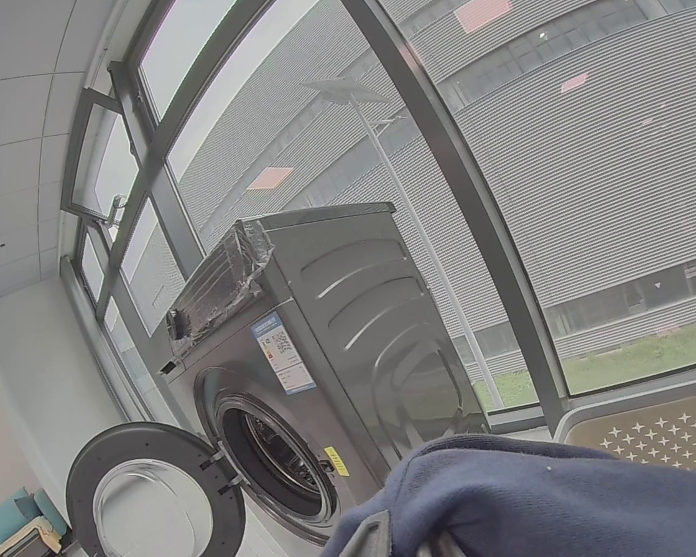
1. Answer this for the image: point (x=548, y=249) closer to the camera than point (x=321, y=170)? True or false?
True.
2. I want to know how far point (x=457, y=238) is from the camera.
102.4cm, roughly.
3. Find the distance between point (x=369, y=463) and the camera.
I'd estimate 39.0cm.
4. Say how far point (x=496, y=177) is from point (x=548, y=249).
27.2cm or so.
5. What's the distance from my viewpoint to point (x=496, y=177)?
Roughly 92.9cm from the viewpoint.
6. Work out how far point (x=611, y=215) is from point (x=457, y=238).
Around 47.7cm.
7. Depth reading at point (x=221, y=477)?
Somewhere near 66.1cm.
